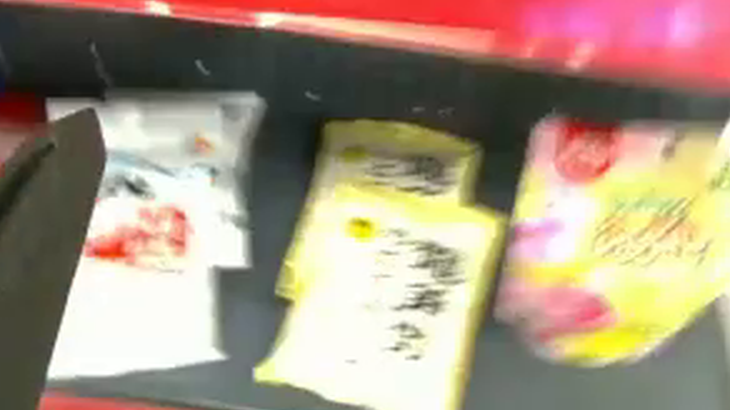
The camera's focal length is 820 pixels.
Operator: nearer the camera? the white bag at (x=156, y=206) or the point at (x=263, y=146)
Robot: white bag at (x=156, y=206)
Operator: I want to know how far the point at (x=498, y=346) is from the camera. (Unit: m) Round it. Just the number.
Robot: 0.64
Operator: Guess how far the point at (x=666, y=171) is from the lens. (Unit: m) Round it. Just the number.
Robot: 0.51
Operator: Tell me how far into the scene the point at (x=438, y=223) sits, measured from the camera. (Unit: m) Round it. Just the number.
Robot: 0.68
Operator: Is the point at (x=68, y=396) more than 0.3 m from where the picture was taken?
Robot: Yes.
